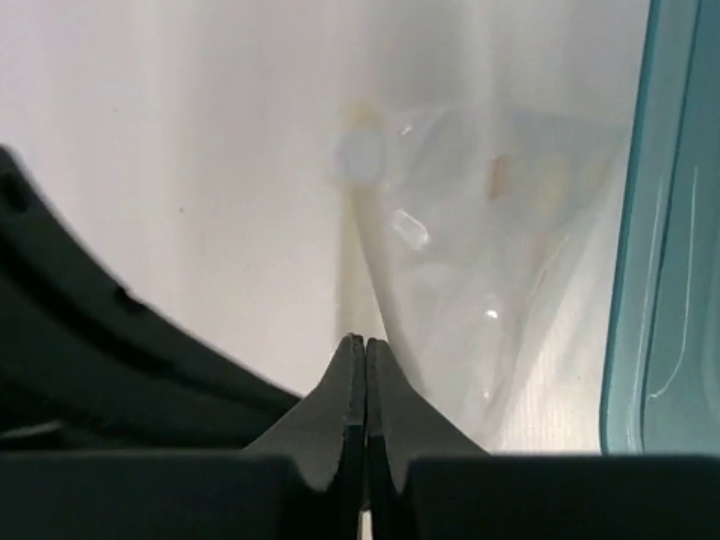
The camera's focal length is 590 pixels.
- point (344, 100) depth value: 35 cm.
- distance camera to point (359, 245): 35 cm.
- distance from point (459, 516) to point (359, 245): 32 cm.
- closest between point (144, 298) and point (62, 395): Point (62, 395).
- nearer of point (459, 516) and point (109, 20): Point (459, 516).
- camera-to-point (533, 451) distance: 31 cm.
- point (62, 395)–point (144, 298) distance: 40 cm.
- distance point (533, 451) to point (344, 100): 22 cm.
